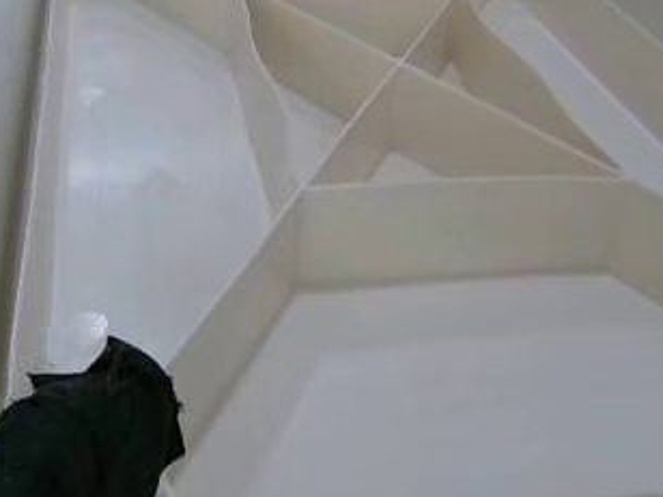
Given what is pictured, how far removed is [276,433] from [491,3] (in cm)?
33.0

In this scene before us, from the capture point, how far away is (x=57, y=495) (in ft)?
0.231

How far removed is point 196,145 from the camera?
0.284 meters

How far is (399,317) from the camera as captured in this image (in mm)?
229

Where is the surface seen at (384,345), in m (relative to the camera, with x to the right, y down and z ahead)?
(0.014, 0.024, 0.219)

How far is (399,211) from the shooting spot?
0.775ft

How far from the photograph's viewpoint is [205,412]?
0.191 metres

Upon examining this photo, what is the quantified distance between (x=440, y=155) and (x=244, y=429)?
137mm

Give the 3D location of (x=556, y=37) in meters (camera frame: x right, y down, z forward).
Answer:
(0.109, -0.101, 0.425)

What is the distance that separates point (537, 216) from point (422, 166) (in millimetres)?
61

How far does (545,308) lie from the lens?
0.781ft

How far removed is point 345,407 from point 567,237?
91mm

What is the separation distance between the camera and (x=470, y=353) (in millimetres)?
219

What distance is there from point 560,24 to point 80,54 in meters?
0.225

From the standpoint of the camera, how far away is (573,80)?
15.03 inches

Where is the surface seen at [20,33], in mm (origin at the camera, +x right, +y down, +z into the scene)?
(-105, -73, 313)

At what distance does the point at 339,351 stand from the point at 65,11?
0.216 meters

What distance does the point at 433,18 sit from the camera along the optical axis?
357mm
